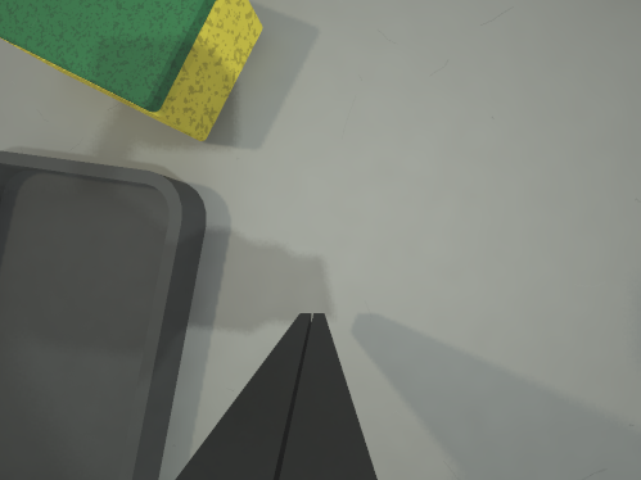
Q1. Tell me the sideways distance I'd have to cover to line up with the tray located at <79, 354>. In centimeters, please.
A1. left 10.9

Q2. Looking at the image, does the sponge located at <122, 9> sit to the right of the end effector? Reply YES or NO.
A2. NO.

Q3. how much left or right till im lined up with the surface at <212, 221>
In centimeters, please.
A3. left 4.8

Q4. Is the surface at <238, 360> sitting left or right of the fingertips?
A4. left

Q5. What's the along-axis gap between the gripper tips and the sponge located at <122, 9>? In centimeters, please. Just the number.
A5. 4.0

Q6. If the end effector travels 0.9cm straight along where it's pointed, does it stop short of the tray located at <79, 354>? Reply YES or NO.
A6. YES.

